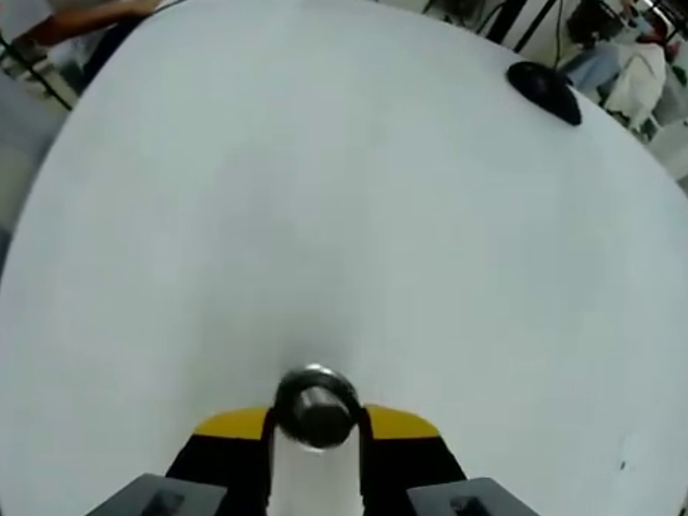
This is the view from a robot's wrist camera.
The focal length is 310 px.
is the spot at (521, 184) closer than 10 cm to the camera
Answer:
nope
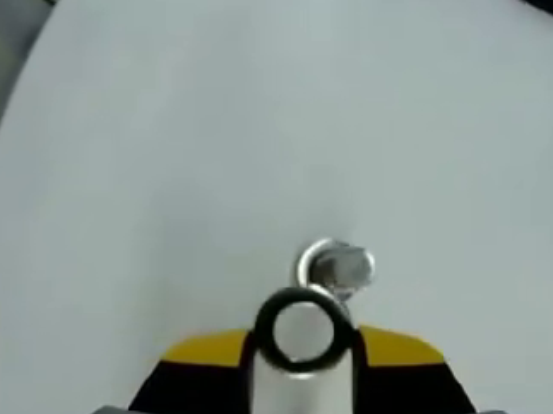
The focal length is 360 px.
is the washer located at (300, 331) closer than 8 cm to the camera
Answer:
nope
